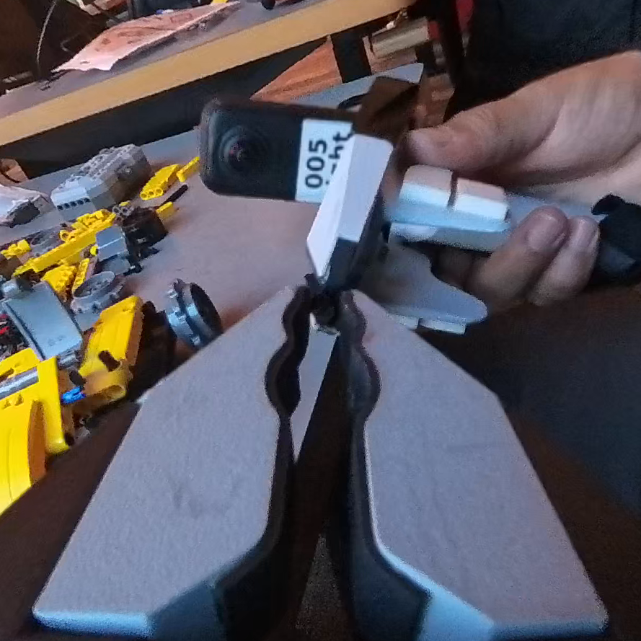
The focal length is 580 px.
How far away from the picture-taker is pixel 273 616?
75mm

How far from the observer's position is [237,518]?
74 millimetres

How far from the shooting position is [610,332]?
1.081ft

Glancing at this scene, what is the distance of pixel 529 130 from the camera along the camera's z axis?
0.227m

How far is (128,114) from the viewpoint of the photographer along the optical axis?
74.6 centimetres

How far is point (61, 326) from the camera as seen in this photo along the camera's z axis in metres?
0.267

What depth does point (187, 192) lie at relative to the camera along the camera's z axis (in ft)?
1.711

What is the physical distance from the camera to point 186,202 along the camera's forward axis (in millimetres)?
502

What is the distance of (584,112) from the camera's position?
0.231 m
